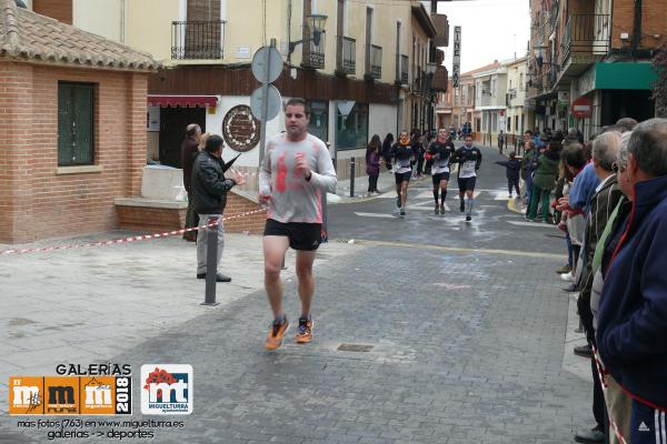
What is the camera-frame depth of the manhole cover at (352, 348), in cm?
737.1
